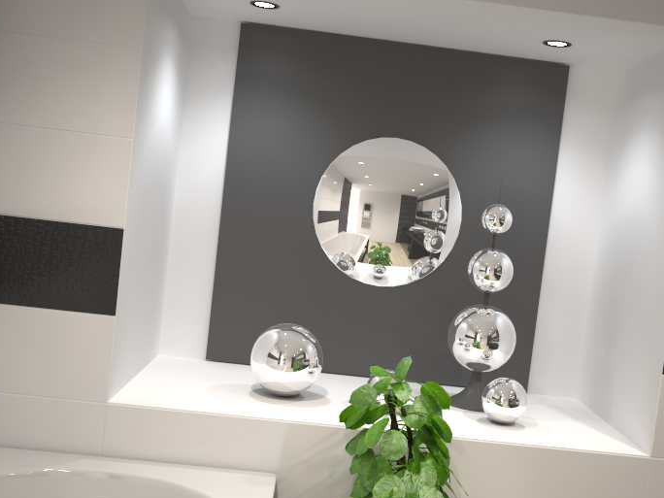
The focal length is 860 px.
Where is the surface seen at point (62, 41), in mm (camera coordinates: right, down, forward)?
(-826, -638, 2704)

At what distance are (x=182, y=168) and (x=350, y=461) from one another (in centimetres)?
145

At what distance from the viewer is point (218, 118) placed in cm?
356

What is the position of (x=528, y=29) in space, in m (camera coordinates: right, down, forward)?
(0.69, -0.77, 3.01)

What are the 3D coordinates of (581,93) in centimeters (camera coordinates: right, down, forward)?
(105, -65, 357)

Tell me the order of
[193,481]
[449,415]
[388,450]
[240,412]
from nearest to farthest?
[388,450]
[193,481]
[240,412]
[449,415]

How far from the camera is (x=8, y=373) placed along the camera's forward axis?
2.76 meters

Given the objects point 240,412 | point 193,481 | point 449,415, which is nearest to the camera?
point 193,481

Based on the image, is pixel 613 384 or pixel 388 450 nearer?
pixel 388 450

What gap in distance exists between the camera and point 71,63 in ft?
8.89

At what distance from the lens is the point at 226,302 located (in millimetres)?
3578

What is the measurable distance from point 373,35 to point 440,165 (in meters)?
0.59

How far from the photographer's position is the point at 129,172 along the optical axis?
2732 millimetres

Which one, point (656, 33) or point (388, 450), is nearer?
point (388, 450)

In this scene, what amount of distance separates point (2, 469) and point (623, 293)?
7.30 ft

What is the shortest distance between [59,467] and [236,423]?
54 cm

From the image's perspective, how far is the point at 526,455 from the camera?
9.16ft

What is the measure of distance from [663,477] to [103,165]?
2.08 m

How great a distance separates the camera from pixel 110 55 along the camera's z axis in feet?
8.88

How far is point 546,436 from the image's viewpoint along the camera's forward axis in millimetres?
2922

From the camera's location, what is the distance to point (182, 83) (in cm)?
349

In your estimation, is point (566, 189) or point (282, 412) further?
point (566, 189)

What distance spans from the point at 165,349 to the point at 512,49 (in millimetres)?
1869
